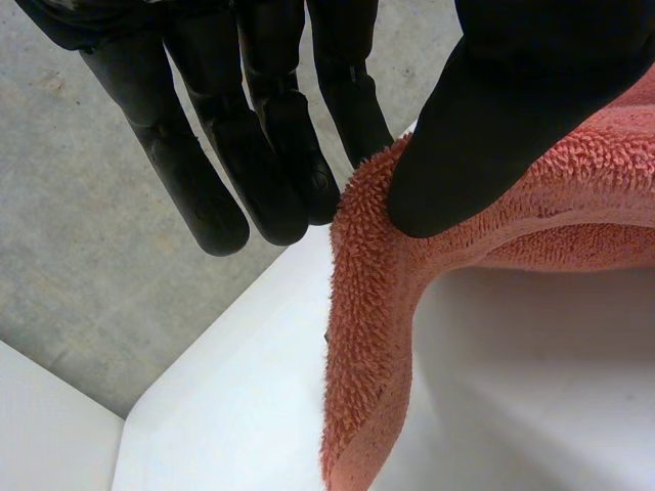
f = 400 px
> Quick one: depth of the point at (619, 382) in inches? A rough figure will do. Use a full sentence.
Seen from the camera, the point at (619, 382) lies at a depth of 8 inches.
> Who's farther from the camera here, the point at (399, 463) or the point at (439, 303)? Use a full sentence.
Between the point at (399, 463) and the point at (439, 303), the greater distance from the camera belongs to the point at (439, 303).
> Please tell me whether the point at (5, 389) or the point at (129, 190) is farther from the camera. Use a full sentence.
Of the point at (5, 389) and the point at (129, 190), the more remote from the camera is the point at (129, 190).
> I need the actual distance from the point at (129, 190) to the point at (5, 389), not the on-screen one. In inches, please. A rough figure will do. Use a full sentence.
From the point at (129, 190) to the point at (5, 389) it is 12 inches.
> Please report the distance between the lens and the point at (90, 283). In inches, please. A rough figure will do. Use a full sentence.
From where the picture was taken, the point at (90, 283) is about 24 inches away.
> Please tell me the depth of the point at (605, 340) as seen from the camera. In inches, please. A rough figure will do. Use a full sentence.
From the lens, the point at (605, 340) is about 8 inches away.
